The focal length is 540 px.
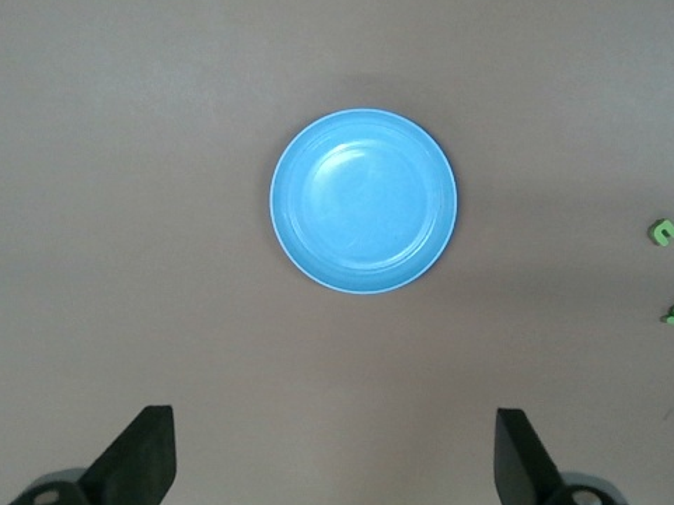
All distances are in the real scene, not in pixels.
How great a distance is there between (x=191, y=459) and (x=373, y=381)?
0.821 ft

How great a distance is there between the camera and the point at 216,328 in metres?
0.649

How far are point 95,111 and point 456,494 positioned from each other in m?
0.618

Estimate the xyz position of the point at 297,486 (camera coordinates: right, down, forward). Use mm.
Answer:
(-48, 291, 687)

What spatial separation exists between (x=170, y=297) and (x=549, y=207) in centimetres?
44.5

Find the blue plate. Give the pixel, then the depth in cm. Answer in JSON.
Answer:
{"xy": [362, 200], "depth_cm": 59.7}

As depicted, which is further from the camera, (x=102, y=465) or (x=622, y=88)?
(x=622, y=88)

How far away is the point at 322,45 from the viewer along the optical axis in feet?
1.871

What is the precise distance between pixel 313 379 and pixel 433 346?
14.8 centimetres

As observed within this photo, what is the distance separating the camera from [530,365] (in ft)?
2.065

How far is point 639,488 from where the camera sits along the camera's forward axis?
652 mm

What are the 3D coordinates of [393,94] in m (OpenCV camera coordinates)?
(0.061, -0.170, 0.576)

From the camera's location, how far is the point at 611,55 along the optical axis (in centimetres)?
54.9

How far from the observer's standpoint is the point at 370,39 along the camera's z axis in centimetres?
56.5

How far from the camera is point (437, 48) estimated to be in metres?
0.562

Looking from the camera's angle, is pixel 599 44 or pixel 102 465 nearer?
pixel 102 465

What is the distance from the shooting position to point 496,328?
622 mm
